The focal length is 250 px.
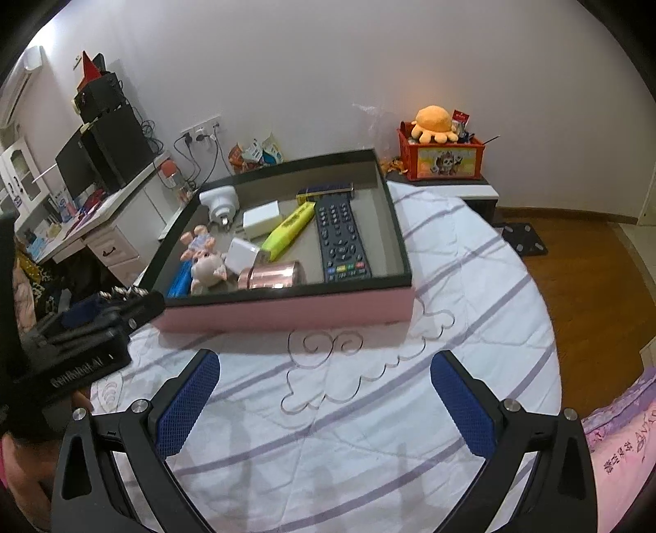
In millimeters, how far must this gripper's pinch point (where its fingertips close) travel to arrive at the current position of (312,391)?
76

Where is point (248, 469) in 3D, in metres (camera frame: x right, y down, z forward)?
(-0.058, 0.144, 0.148)

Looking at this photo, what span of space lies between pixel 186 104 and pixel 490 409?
1.38 meters

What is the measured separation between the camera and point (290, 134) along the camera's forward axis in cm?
99.5

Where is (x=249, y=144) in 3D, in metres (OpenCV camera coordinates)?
(-0.355, -0.647, 1.036)

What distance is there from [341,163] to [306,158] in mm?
50

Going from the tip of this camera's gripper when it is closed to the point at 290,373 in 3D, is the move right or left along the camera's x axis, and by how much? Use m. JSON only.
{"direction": "left", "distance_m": 0.029}

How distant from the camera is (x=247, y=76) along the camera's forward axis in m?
0.78

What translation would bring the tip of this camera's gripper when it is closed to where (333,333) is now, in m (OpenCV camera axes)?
(0.007, 0.008, 0.086)

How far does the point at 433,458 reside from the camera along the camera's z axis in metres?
0.13

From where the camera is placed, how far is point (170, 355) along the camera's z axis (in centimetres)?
23.1

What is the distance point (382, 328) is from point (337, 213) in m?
0.15

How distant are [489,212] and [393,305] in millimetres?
944

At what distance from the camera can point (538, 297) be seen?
187 mm

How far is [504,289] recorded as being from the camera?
0.20m

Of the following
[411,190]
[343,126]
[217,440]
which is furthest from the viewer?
[343,126]

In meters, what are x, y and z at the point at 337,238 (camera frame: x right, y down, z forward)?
(0.014, -0.045, 0.264)

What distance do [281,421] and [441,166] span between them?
1003 millimetres

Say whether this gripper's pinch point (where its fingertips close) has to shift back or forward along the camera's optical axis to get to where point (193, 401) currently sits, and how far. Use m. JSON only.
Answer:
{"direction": "back", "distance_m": 0.049}

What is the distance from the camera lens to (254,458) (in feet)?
0.51

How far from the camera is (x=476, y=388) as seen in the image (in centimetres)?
7.4

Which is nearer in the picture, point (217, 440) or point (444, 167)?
point (217, 440)

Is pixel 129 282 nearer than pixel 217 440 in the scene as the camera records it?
No

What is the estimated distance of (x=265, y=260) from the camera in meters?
0.26

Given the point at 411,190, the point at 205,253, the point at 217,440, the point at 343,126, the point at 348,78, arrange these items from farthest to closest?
the point at 343,126 → the point at 348,78 → the point at 411,190 → the point at 205,253 → the point at 217,440

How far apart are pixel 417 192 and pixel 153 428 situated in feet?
1.19
